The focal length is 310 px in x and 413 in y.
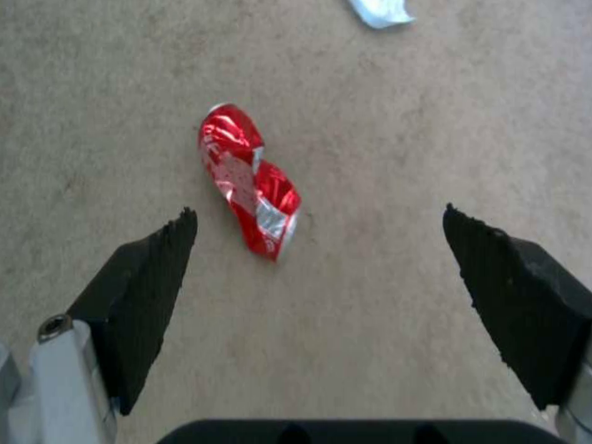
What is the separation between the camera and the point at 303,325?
0.32 m

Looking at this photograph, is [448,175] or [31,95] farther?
[448,175]

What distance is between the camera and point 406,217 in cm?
37.1

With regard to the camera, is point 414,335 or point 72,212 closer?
point 72,212

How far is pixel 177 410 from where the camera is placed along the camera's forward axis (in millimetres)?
276

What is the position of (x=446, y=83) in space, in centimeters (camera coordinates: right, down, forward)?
(21.4, -14.7, 42.7)

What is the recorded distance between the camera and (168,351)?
0.28m

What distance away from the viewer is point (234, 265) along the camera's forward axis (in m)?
0.31

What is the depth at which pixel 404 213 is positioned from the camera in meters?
0.37

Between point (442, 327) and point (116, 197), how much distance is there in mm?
369

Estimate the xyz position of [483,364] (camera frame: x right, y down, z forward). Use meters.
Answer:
(0.223, 0.127, 0.357)

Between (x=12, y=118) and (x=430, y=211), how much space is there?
1.480 feet

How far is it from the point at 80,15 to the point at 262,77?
19.6 cm

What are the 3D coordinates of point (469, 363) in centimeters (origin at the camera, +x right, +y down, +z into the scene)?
(20.4, 12.4, 35.3)

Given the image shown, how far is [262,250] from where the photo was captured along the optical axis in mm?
289

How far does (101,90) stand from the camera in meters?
0.31

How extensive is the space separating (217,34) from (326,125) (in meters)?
0.15

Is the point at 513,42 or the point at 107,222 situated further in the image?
the point at 513,42

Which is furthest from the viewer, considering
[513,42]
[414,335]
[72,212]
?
[513,42]

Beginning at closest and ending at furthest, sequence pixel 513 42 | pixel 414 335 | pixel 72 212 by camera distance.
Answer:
pixel 72 212
pixel 414 335
pixel 513 42

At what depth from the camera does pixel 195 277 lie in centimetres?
30.1

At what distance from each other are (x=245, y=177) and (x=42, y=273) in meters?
0.19

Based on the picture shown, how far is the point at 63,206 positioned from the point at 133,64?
13.1 centimetres
